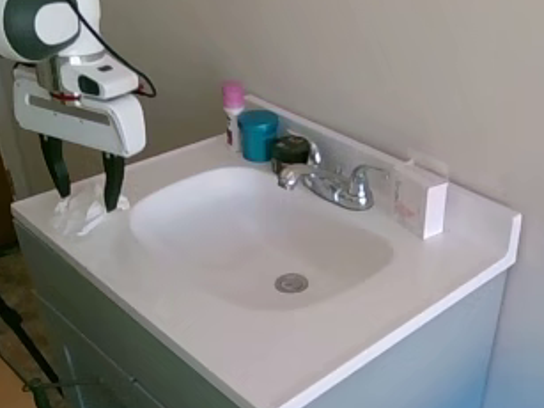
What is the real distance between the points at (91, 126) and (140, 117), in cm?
6.7
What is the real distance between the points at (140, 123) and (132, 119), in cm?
1.7
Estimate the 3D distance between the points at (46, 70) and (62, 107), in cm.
6.5
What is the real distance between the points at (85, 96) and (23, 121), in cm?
14.2
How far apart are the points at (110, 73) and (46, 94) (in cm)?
10.8
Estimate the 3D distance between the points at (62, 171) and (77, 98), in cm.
14.0
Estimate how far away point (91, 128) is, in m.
0.931
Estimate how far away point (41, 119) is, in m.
0.961
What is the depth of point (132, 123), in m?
0.916
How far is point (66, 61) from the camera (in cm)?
87.6
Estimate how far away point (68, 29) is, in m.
0.820
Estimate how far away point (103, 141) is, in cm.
93.2
